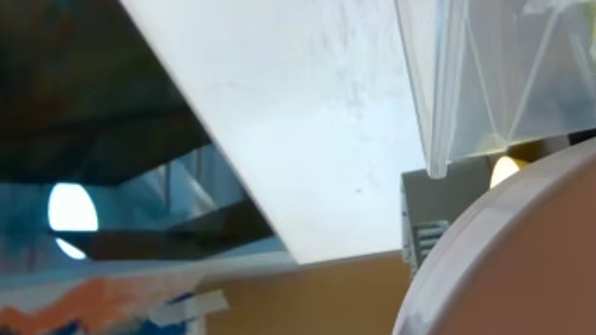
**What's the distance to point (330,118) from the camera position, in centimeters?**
That's 79.5 centimeters.

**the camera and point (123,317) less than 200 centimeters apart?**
yep

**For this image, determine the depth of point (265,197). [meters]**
1.008 meters.

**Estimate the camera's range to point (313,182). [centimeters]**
Looks like 96.2 centimeters.

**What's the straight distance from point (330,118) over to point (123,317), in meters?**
Roughly 0.836 meters.

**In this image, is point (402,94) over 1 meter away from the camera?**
nope

